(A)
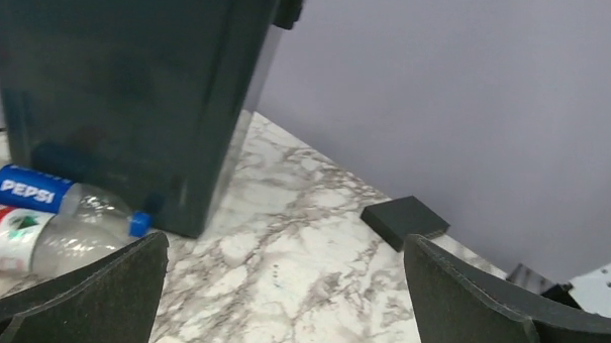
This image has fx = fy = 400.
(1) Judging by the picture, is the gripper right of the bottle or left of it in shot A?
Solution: right
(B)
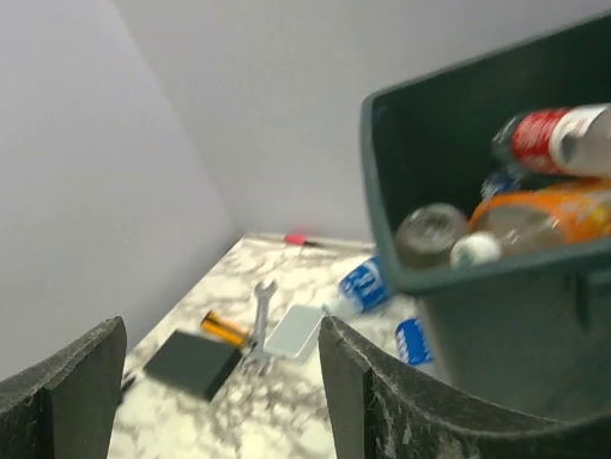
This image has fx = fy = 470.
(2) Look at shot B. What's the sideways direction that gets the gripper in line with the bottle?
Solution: right
